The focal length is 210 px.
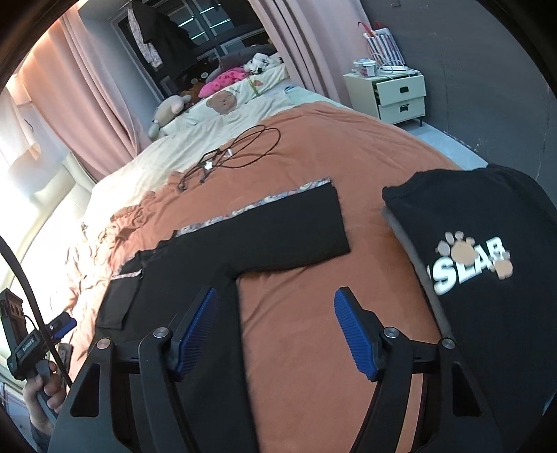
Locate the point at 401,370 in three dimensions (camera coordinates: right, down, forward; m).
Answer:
(0.039, 0.043, 0.050)

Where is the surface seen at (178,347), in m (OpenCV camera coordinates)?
(-0.034, 0.039, 0.063)

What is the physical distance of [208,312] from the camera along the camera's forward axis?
0.10 m

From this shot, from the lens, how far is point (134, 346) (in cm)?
6.3

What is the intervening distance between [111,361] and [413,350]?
0.10 meters

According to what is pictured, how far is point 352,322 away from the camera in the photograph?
0.08 meters

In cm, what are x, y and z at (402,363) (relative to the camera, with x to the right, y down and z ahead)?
(4.1, 4.2, 5.3)

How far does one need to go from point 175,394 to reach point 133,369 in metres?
0.02

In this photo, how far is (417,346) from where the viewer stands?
6.2 cm

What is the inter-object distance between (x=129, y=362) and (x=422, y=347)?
0.354 ft

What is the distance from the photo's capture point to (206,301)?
3.80 inches

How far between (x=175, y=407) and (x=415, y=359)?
0.08m

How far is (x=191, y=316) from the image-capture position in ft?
0.28

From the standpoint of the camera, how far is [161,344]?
0.202ft

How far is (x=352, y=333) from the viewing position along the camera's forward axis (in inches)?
3.22

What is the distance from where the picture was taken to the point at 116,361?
0.169 ft
